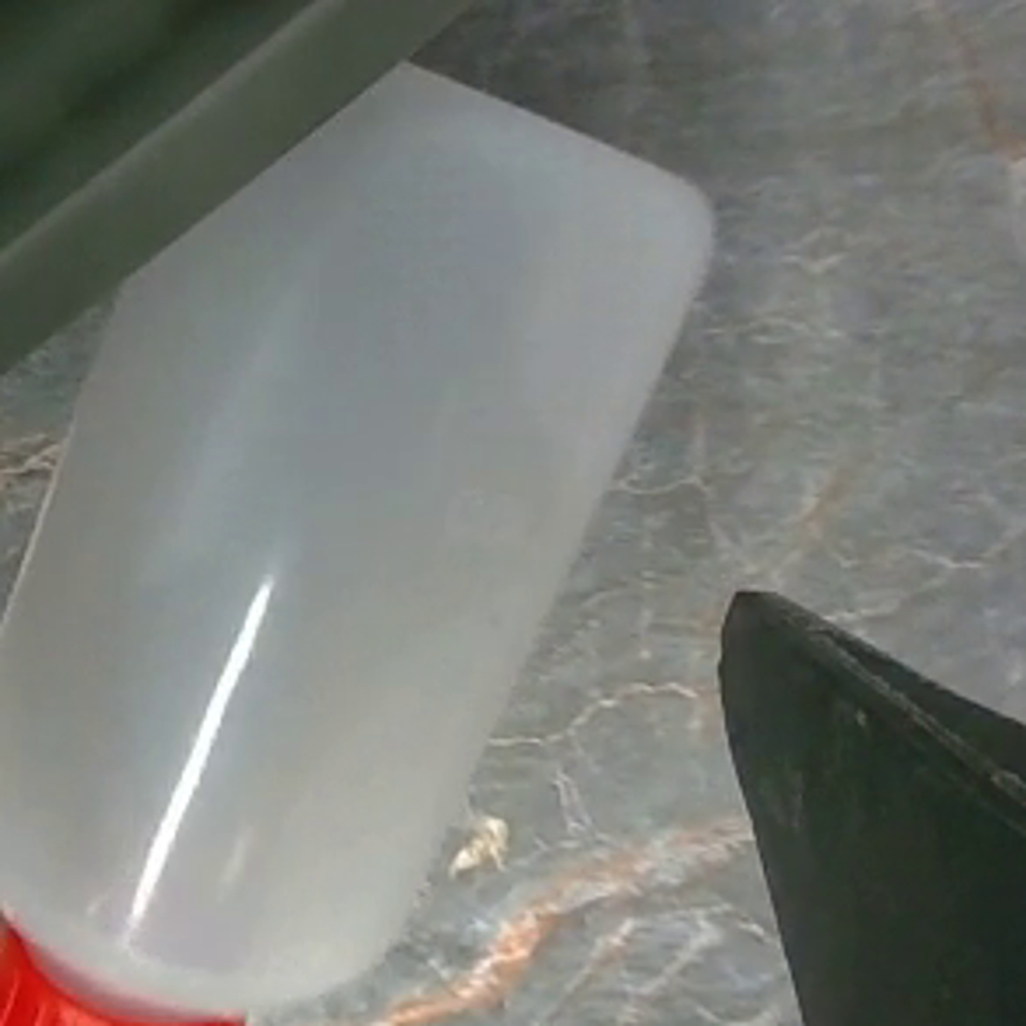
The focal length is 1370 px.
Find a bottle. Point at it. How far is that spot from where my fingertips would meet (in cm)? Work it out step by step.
Where the fingertips would meet: at (333, 628), depth ≈ 14.9 cm
Bottle: at (362, 400), depth ≈ 13.4 cm
Ahead = object depth − fingertip depth = 13.4 − 14.9 = -1.5 cm
Right of the fingertips ≈ 0.3 cm
Down from the fingertips ≈ -2.4 cm
Straight-line distance = √(ahead² + right² + down²) = √((-1.5)² + 0.3² + (-2.4)²) = 2.8 cm
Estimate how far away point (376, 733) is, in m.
0.146
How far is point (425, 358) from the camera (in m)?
0.133
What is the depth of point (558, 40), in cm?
17.8
